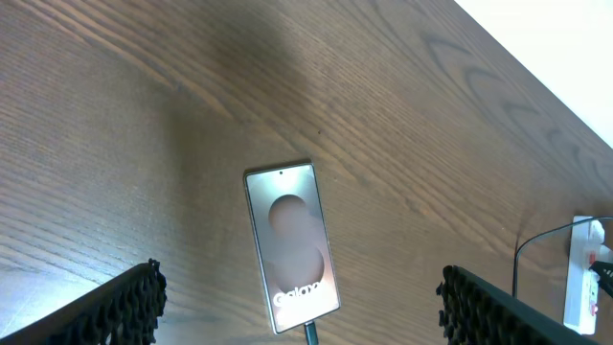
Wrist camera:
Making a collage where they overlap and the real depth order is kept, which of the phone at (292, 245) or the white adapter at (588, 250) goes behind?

the white adapter

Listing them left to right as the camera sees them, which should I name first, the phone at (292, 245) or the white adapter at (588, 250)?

the phone

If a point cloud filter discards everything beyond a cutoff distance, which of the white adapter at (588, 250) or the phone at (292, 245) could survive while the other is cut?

the phone

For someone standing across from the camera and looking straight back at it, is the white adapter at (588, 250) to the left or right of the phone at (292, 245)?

left

